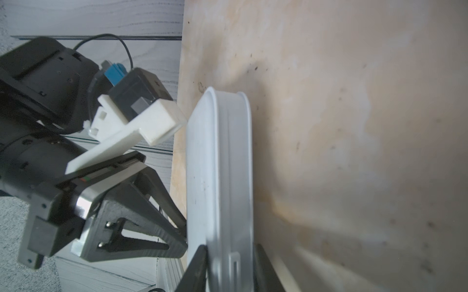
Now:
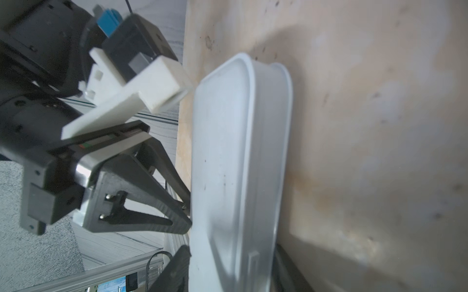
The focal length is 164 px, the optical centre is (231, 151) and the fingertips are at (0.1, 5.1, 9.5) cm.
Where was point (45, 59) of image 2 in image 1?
[53, 102]
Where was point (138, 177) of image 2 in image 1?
[137, 203]
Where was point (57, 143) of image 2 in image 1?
[62, 177]
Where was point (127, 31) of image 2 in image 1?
[131, 81]
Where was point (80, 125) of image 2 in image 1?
[84, 160]
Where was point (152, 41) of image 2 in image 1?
[151, 88]
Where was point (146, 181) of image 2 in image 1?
[145, 207]
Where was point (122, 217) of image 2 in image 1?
[119, 245]
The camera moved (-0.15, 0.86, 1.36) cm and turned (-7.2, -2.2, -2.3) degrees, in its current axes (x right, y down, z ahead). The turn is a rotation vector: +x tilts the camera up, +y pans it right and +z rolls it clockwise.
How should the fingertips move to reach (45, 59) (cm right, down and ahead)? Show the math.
Same point in image 1: (53, 102)
Lens distortion: small, but non-square pixels can throw off triangulation
Depth by eye ≈ 11.7 cm
Right of the camera ≈ -13.2 cm
Down from the camera ≈ -6.2 cm
From the fingertips = (right, down, depth) - fingertips = (-13.2, -6.2, 11.7) - (0.1, 5.1, 9.5) = (-13.3, -11.3, 2.2) cm
Between the fingers? no
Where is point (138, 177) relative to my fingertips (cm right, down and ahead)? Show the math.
Same point in image 1: (137, 203)
Lens distortion: small, but non-square pixels can throw off triangulation
Depth by eye ≈ 12.2 cm
Right of the camera = (x - centre x) * depth / focal length = (138 - 231) * 12.2 / 164 = -6.9 cm
Down from the camera = (y - centre y) * depth / focal length = (177 - 151) * 12.2 / 164 = 1.9 cm
From the fingertips = (right, down, depth) - fingertips = (-6.9, 1.9, 12.2) - (0.1, 5.1, 9.5) = (-7.0, -3.2, 2.7) cm
Between the fingers? no
